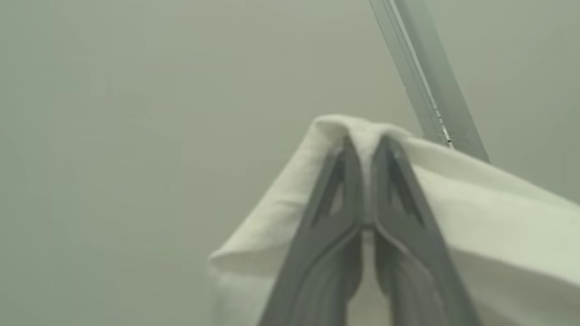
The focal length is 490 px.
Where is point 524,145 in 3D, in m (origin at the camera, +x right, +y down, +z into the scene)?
(0.348, -0.025, 0.687)

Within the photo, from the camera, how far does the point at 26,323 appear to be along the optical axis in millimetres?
579

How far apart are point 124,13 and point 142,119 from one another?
13.4 cm

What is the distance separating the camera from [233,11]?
64.5 centimetres

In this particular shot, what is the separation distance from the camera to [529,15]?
27.80 inches

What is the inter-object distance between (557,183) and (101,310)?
62.3 cm

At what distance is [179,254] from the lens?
0.61 metres

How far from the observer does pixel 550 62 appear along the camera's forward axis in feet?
2.31

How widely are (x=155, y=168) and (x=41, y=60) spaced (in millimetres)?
179

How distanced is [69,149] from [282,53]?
0.900 feet

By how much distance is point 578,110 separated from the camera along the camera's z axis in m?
0.70

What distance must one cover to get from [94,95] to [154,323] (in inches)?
10.68

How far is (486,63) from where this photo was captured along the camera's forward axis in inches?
27.15

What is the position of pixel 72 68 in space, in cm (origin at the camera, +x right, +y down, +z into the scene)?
(-25.0, -11.2, 61.0)

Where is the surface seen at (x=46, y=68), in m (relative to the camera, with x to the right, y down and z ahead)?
(-0.277, -0.111, 0.605)

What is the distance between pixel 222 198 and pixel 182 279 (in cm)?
10.2

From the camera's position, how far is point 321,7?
66.5 centimetres

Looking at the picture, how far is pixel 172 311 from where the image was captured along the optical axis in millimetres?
603
